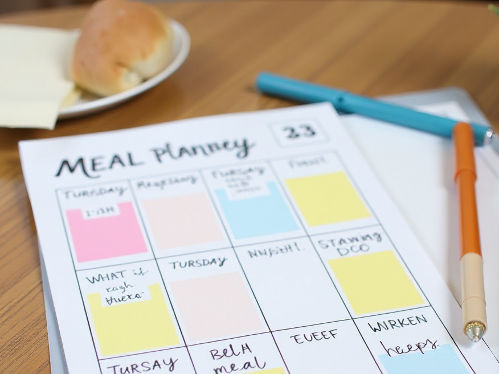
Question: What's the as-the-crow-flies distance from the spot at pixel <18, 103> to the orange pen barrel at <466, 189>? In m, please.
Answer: ~0.283 meters

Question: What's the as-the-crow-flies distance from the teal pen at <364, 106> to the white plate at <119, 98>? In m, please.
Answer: ~0.158 meters

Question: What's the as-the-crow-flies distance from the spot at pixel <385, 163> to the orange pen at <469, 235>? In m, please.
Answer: ~0.099 meters

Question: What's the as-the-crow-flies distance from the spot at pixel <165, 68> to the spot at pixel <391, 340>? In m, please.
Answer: ~0.296 meters

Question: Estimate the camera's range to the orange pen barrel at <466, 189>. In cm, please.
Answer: ~60.9 centimeters

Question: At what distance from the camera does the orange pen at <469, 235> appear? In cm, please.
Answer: ~57.4 centimeters

